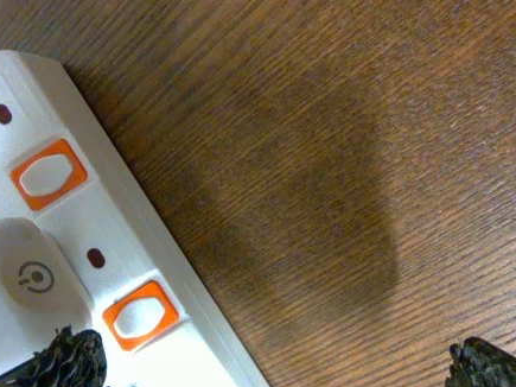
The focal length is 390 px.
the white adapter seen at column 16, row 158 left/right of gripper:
left
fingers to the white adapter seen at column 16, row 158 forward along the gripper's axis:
49mm
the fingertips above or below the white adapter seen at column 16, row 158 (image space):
below
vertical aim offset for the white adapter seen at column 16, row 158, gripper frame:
35mm up
